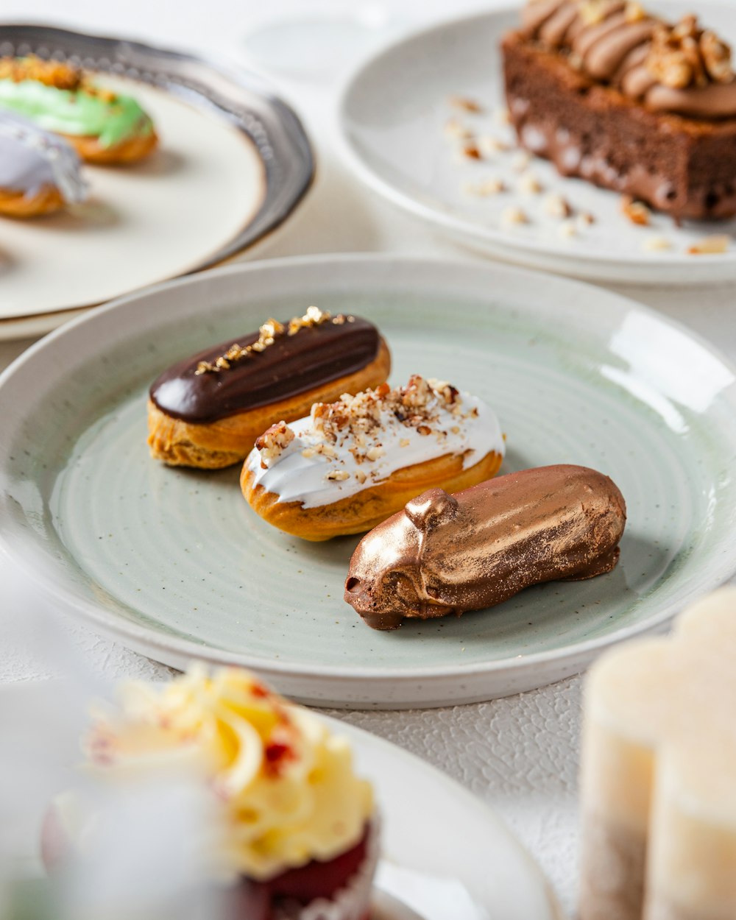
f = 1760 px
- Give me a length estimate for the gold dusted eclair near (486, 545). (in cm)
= 9.3
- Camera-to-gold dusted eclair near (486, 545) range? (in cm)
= 55.9
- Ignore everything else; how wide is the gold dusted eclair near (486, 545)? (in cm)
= 3.6
